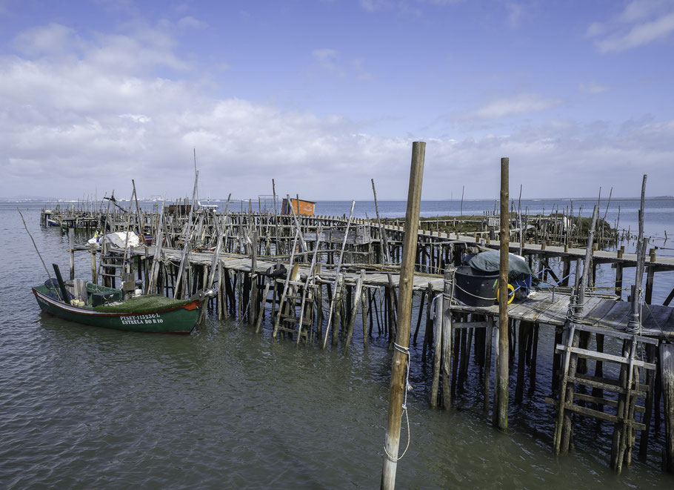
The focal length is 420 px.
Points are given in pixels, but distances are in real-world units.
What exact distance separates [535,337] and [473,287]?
341 cm

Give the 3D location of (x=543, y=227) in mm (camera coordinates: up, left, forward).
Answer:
(1702, -19752, 40156)

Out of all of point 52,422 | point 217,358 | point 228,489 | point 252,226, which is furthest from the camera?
point 252,226

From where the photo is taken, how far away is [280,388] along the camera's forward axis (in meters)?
12.2

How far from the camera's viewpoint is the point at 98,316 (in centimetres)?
1711

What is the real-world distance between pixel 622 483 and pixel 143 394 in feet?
38.0

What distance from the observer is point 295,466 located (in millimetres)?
8781

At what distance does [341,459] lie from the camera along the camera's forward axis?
29.6ft

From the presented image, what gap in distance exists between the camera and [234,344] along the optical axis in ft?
51.5

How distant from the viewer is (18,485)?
8164 mm

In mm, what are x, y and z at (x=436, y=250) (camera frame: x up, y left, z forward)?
(-349, -6711, 28250)

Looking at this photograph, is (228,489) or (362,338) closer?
(228,489)

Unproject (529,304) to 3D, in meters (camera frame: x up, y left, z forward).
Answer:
(-1.62, -5.26, 11.47)

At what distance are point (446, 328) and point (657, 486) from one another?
4.90 m

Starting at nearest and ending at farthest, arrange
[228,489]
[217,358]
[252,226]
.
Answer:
[228,489], [217,358], [252,226]

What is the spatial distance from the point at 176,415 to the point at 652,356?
10.8 m

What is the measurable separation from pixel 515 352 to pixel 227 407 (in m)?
10.2

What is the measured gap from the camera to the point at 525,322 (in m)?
11.4

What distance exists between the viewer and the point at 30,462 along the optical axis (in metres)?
8.86

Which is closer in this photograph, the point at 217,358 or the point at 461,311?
the point at 461,311

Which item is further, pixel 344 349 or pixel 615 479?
pixel 344 349

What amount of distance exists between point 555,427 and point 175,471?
8.12 meters

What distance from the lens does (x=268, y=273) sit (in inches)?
645
